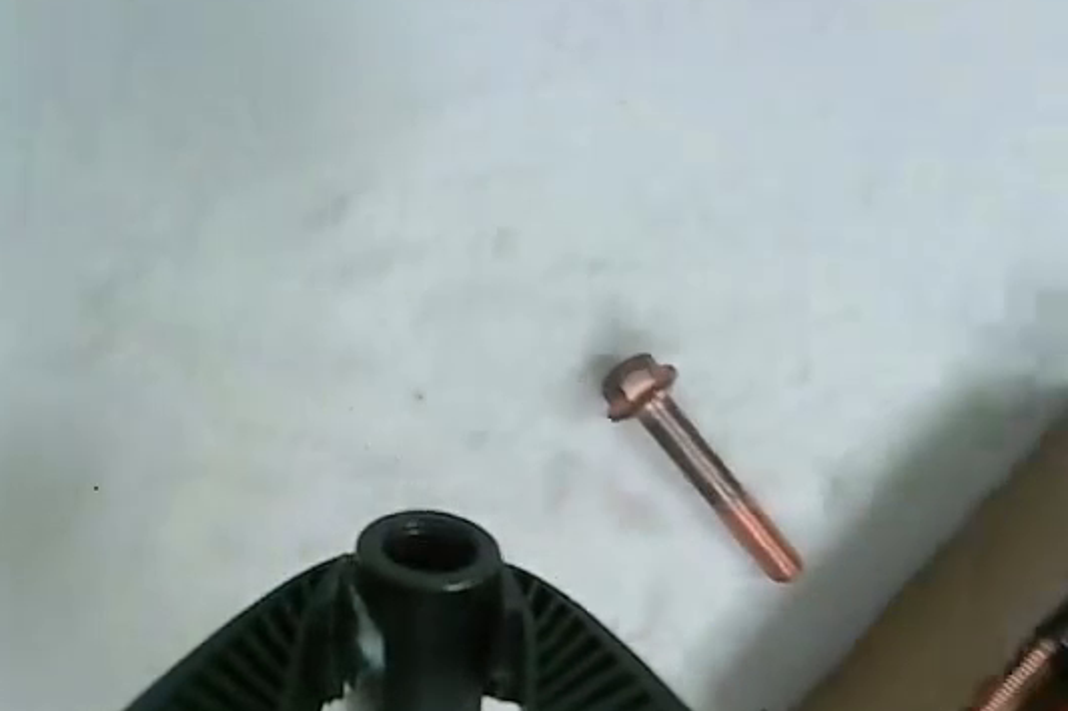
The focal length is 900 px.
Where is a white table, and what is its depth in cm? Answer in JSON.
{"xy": [89, 211], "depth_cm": 22.9}
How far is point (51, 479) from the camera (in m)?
0.242
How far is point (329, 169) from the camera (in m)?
0.227
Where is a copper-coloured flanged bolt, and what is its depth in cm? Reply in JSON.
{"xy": [698, 469], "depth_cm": 23.2}
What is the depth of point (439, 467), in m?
0.240
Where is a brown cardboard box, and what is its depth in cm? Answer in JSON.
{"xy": [908, 701], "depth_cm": 21.4}
